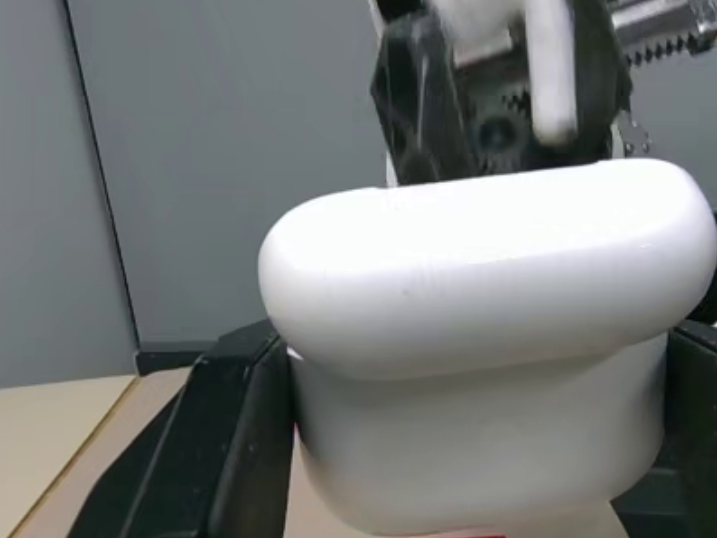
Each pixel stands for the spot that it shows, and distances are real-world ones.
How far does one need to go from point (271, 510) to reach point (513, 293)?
38 millimetres

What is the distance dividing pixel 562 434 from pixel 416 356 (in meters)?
0.023

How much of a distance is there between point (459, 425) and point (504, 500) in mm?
12

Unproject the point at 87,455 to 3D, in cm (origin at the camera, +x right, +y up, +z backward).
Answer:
(-23.5, -16.3, -63.1)

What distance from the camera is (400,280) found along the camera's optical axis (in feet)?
0.247

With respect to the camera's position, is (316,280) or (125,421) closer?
(316,280)

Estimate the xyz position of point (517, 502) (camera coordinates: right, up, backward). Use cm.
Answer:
(2.0, -3.0, -8.9)

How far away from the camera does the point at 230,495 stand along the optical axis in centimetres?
6.5

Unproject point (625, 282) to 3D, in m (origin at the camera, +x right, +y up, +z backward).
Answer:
(0.028, -0.001, -0.074)

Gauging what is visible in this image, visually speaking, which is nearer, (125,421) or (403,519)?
(403,519)

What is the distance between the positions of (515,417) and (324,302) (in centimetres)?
2.9

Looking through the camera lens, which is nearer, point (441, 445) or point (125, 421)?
point (441, 445)

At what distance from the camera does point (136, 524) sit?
0.063 m

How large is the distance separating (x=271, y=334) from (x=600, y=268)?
42mm

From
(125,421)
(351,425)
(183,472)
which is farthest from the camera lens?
(125,421)

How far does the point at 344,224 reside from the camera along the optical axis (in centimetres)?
7.9

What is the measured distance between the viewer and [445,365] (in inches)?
3.16

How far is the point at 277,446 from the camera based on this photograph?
3.47 inches

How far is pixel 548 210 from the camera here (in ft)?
0.252

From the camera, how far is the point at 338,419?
91mm

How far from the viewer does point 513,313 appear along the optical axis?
0.248 feet

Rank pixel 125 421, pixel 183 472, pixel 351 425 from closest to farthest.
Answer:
pixel 183 472
pixel 351 425
pixel 125 421
